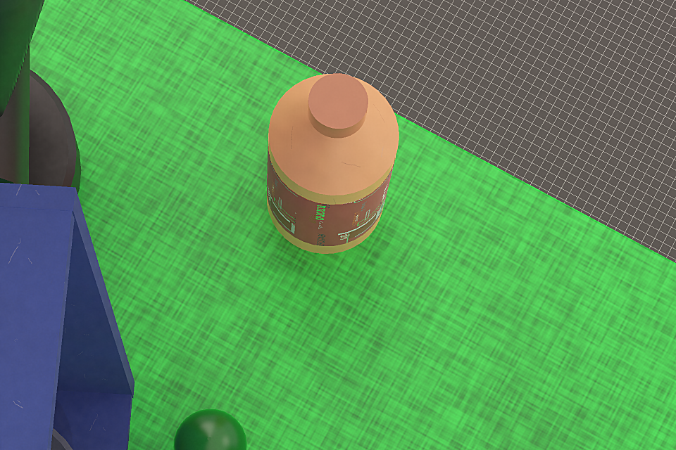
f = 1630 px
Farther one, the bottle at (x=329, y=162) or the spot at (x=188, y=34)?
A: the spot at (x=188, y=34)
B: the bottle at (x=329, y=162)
A
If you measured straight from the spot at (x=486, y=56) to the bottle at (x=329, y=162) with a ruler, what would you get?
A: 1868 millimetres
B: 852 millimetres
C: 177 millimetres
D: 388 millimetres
B
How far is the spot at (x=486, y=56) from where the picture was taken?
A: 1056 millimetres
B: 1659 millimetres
B
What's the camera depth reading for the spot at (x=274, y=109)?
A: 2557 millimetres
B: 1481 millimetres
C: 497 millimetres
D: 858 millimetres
D
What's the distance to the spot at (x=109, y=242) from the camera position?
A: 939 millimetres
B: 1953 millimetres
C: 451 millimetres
A
